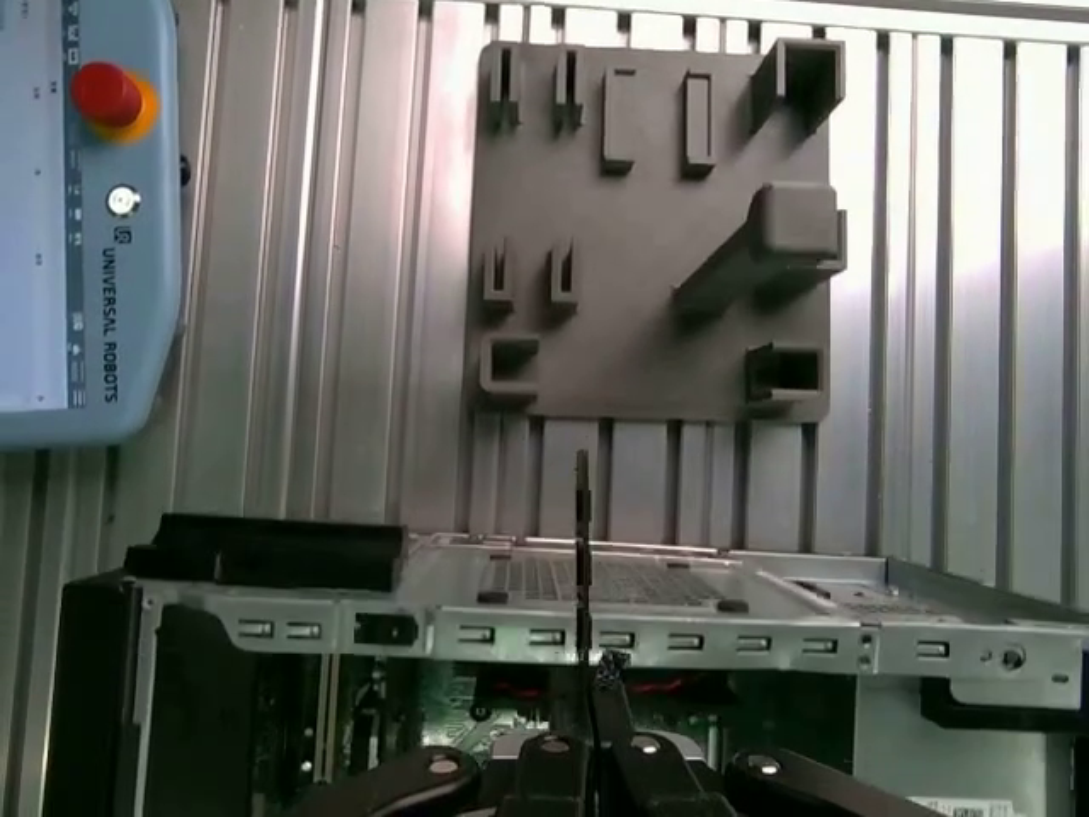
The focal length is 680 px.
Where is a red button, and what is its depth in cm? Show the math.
Position in the image: (108, 97)
Endpoints: (86, 116), (127, 75)
Size in the image = √((127 - 86)² + (116 - 75)²) = 58 px
Actual size ≈ 2.8 cm
Distance = focal length · actual size / size in the image = 680 · 2.8 / 58 = 32.8 cm
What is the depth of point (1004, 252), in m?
0.40
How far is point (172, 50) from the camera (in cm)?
35.1
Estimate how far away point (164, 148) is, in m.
0.34
